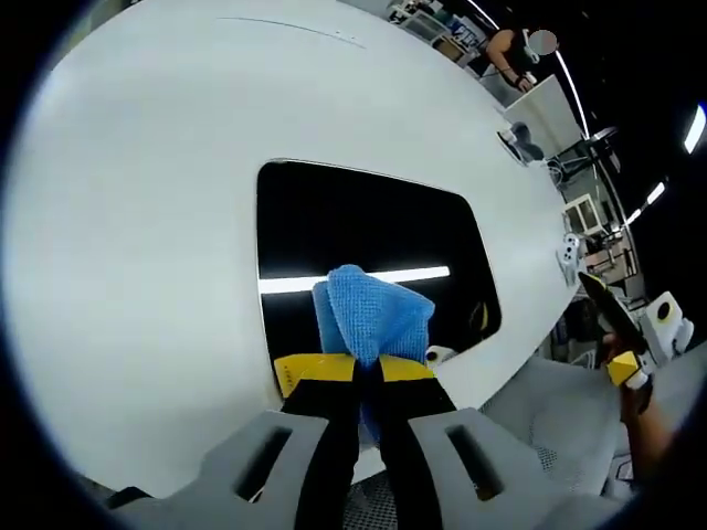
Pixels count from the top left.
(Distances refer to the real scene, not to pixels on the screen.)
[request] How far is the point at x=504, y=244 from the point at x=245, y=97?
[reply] About 36.0cm, straight-line.
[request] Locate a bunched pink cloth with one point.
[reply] I don't see any bunched pink cloth in this image.
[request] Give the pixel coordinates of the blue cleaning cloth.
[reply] x=373, y=316
